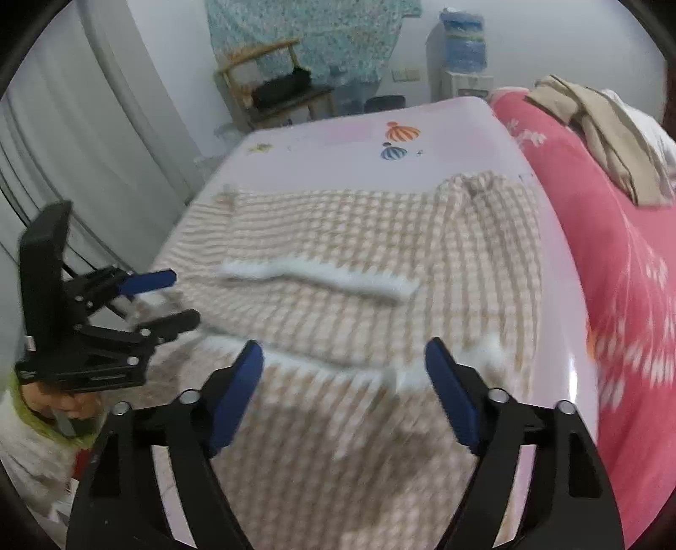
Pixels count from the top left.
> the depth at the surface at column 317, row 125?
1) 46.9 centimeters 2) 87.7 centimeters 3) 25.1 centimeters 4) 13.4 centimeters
1)
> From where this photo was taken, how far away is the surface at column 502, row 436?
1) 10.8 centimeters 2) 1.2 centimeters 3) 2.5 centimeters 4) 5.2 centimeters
4)
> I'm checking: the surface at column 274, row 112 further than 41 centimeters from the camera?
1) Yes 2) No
1)
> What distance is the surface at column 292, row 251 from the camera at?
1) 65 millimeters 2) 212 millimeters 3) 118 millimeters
2)
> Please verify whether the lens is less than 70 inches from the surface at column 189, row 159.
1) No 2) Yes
2)
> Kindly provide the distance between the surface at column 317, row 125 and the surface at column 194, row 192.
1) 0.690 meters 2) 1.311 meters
2)
